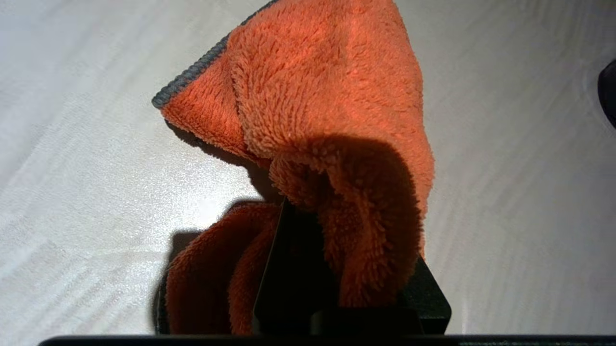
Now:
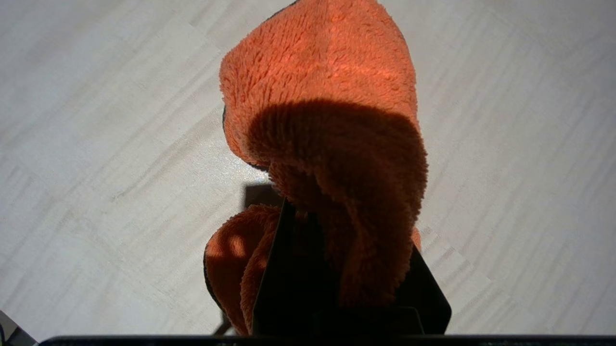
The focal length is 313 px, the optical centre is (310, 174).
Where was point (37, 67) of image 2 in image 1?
out of view
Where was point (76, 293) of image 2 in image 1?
out of view
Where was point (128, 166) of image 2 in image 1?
out of view
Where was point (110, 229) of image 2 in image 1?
out of view
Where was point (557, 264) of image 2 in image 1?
out of view
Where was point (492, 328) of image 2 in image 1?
out of view
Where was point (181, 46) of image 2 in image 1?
out of view
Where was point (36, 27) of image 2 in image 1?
out of view
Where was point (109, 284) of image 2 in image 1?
out of view
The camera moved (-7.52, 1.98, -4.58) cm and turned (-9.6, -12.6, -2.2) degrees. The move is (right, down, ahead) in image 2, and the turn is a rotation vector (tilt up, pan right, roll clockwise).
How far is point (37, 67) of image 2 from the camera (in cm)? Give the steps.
Same point in image 1: out of view, so can't triangulate
Estimated depth ≈ 19.5 cm
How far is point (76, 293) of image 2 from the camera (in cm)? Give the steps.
Same point in image 1: out of view, so can't triangulate
Estimated depth ≈ 18.7 cm
